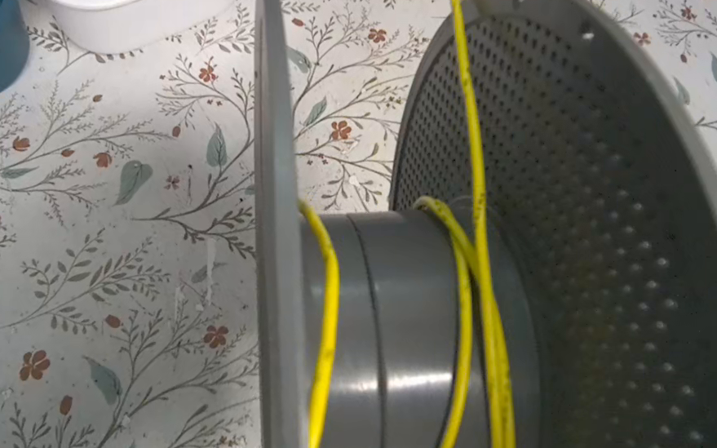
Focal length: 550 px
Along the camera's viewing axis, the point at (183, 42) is 40.0 cm out.
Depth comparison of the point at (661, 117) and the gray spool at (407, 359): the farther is the gray spool at (407, 359).
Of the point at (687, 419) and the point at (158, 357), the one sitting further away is the point at (158, 357).
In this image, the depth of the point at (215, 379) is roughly 32.0 cm.
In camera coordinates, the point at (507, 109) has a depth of 14.6 cm.
